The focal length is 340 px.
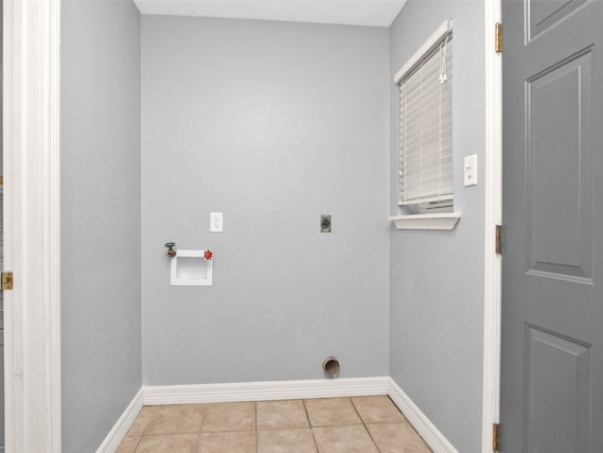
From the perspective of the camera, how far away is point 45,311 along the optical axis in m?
1.15

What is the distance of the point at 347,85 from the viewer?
224 centimetres

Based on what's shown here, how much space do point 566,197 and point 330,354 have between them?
5.38ft

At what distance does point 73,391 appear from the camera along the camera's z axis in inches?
52.0

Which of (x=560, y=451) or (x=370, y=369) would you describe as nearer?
(x=560, y=451)

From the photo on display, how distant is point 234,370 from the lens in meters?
2.16

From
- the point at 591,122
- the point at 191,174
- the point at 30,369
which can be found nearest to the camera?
the point at 591,122

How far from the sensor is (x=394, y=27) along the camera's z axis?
220cm

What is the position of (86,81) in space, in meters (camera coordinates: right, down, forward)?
(-0.94, -0.63, 1.42)

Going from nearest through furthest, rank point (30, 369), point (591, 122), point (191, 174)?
point (591, 122) < point (30, 369) < point (191, 174)

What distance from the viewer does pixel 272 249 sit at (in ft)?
7.21

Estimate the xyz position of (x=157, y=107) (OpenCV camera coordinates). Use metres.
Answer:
(-0.92, -0.75, 2.09)

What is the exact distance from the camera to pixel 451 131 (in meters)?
1.61

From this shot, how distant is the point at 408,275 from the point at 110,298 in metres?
1.64

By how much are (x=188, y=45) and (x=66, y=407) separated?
2056 millimetres

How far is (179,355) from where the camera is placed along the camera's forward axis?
212cm

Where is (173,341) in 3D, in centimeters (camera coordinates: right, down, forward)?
(-82, 73, 212)

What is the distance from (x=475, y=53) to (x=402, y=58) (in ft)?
2.53

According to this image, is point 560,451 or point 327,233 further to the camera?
point 327,233

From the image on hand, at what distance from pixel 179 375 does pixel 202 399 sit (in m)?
0.22

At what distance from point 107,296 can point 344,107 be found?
179 centimetres

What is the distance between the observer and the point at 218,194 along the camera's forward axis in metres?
2.15

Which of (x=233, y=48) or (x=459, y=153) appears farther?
(x=233, y=48)
